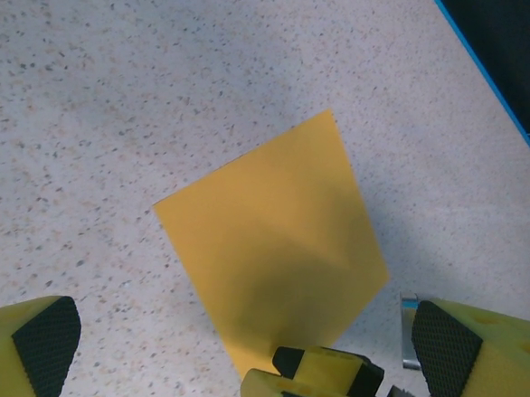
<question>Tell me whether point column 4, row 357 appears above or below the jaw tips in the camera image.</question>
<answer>below</answer>
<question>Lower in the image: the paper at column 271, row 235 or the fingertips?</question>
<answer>the fingertips</answer>
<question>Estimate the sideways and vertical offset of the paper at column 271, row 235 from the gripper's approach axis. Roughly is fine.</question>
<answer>right: 2 cm, then down: 9 cm</answer>
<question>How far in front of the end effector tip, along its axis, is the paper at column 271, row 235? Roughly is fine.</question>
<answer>~17 cm</answer>
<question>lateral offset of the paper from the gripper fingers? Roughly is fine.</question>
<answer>right: 2 cm</answer>
